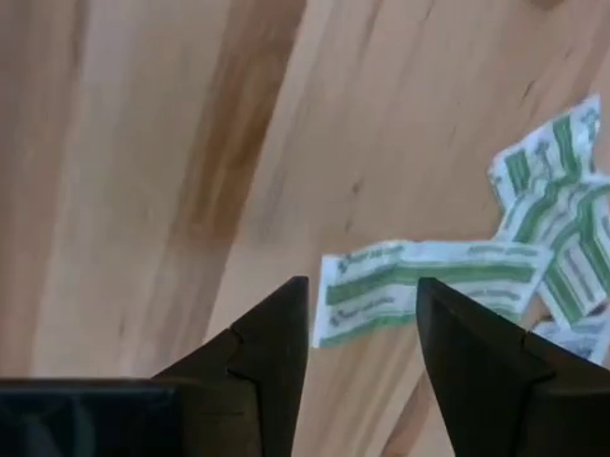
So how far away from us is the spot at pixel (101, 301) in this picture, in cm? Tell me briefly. Approximately 11.5 cm.
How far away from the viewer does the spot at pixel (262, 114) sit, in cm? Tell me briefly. The spot at pixel (262, 114) sits about 10.7 cm away.
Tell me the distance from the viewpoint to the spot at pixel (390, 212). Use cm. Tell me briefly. 12.8 cm, roughly.
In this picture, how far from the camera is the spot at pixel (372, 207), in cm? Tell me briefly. Approximately 12.6 cm.
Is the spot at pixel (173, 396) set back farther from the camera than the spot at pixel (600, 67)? nope
